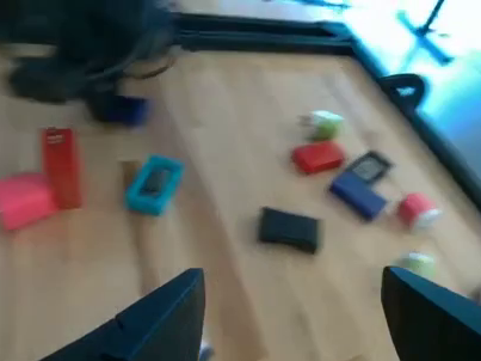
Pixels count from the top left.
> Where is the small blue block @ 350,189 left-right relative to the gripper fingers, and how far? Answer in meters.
right 0.084 m
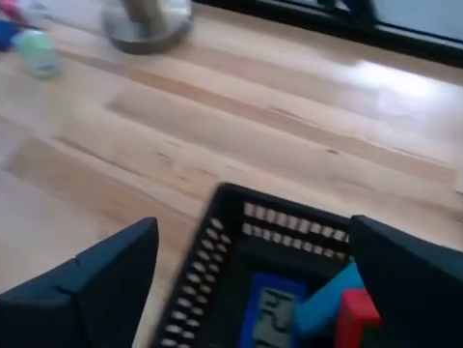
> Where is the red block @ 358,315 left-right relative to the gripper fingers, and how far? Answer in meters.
right 0.045 m
